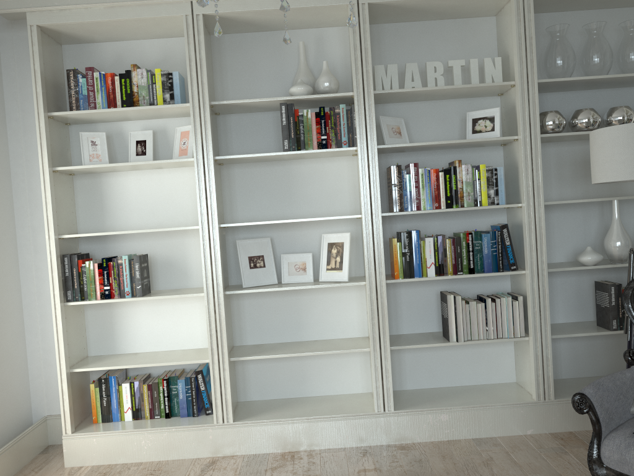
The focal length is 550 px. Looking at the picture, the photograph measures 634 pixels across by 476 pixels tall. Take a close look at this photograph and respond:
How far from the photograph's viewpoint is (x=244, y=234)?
3645mm

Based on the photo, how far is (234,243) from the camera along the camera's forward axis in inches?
144

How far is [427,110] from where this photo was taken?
3.63 m

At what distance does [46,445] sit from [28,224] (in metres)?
1.47

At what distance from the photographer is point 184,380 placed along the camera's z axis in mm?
3444

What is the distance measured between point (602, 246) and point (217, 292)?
2548 millimetres

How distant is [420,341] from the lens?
3.44 metres

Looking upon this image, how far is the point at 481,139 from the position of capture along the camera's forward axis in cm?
330

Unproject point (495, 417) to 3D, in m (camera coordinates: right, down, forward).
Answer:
(1.07, 1.08, 3.31)

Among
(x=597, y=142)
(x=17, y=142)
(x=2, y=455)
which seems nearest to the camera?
(x=597, y=142)

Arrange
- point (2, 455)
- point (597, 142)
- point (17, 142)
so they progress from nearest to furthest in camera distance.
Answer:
1. point (597, 142)
2. point (2, 455)
3. point (17, 142)

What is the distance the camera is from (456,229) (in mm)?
3654

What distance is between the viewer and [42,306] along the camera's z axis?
365 cm

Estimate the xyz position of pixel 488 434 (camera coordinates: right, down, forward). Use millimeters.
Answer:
(1033, 1182, 3313)

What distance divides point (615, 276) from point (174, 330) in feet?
9.75

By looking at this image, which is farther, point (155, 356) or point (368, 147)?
point (155, 356)

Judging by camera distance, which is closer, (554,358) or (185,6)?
(185,6)

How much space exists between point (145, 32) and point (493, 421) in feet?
10.6

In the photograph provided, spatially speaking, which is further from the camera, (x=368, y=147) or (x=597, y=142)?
(x=368, y=147)

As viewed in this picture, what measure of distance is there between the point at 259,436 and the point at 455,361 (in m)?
1.38

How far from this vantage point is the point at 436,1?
3280 millimetres

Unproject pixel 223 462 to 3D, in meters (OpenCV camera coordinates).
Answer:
(-0.55, 1.32, 3.23)

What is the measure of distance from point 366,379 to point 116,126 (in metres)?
2.35
